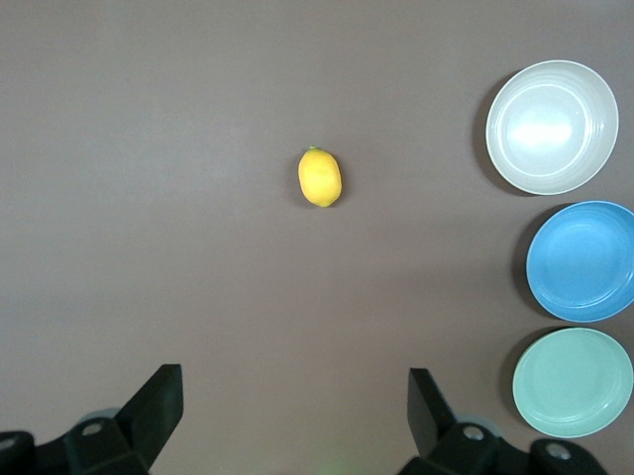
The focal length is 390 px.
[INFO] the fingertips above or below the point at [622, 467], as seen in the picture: Above.
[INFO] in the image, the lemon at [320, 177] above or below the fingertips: Above.
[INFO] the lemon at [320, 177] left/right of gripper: Right.
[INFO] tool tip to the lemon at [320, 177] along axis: 407 millimeters.
